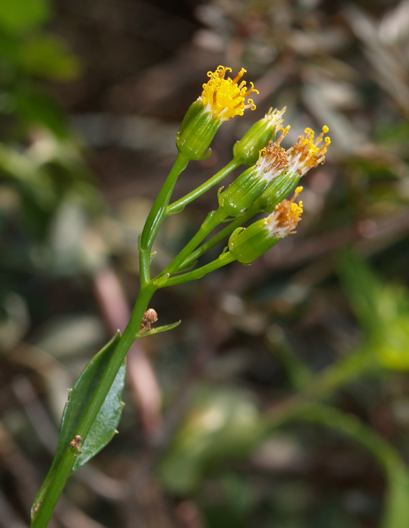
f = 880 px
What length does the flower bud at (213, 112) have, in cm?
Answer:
1.3 cm
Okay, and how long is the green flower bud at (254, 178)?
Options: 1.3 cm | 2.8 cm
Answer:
1.3 cm
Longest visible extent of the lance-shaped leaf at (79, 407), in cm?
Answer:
2.4 cm
